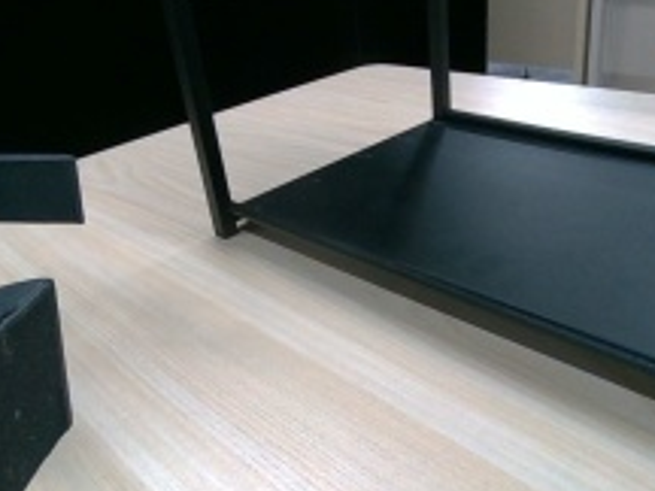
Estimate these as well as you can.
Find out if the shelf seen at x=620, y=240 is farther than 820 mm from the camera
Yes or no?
No
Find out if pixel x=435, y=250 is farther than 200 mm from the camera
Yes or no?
Yes
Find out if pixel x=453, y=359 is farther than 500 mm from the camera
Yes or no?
No
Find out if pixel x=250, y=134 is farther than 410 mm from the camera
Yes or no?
Yes
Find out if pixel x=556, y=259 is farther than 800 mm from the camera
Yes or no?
No
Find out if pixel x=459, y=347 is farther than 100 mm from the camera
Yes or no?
Yes
